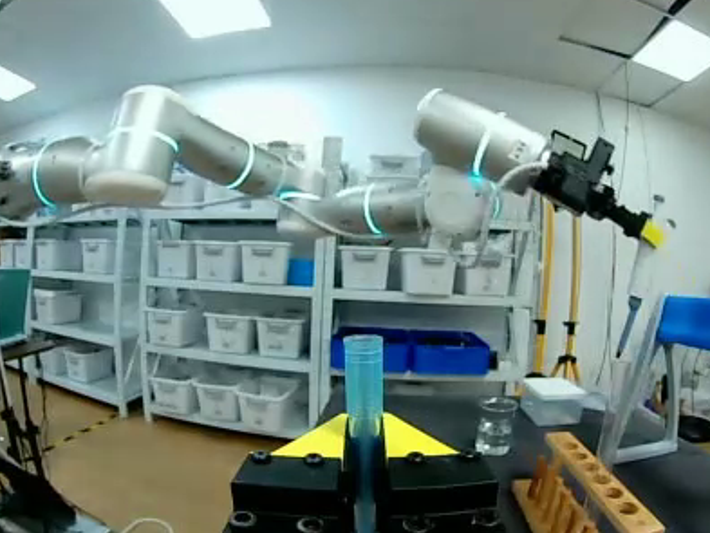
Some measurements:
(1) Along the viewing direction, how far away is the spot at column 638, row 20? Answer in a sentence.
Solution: The distance between the lens and the spot at column 638, row 20 is 144.5 centimetres.
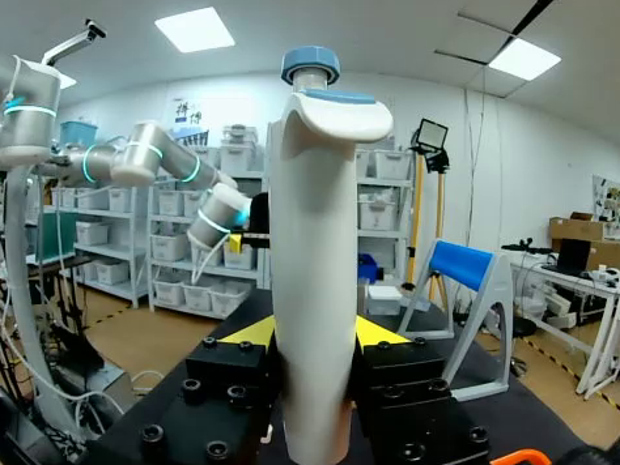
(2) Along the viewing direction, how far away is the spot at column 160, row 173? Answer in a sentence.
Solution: The distance between the lens and the spot at column 160, row 173 is 228.2 centimetres.
